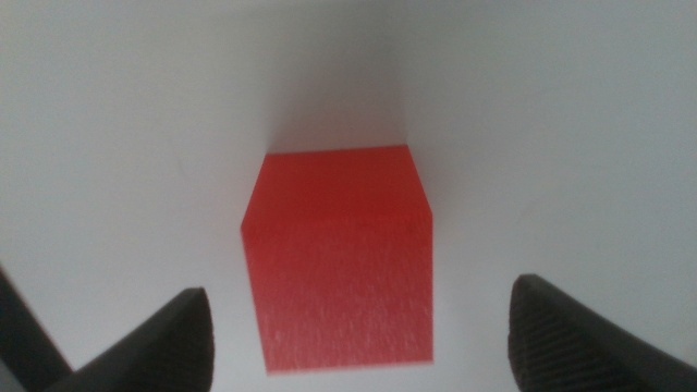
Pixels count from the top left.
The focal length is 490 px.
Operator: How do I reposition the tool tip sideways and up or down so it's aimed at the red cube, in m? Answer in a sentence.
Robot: Relative to where the gripper currently aims, the red cube lies 0.007m left and 0.011m up.
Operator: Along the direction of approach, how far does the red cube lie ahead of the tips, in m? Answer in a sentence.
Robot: The remaining forward travel before the fingers are even with the red cube is 0.009m.
